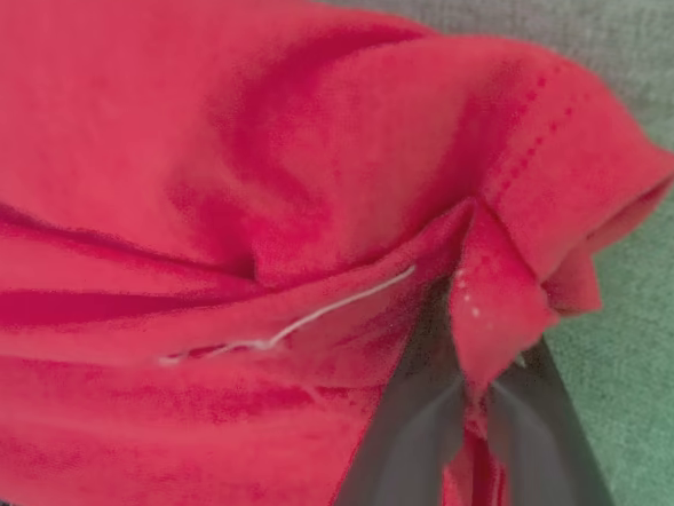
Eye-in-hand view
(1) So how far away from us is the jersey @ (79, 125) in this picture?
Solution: 4 in
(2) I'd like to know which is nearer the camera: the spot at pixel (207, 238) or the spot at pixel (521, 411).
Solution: The spot at pixel (521, 411)
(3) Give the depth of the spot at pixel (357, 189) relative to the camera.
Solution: 3 in
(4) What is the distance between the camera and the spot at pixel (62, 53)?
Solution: 3 in
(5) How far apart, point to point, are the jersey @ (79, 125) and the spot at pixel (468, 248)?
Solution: 2 in
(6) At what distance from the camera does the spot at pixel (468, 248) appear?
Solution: 3 in
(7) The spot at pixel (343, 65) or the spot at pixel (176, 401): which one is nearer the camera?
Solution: The spot at pixel (343, 65)
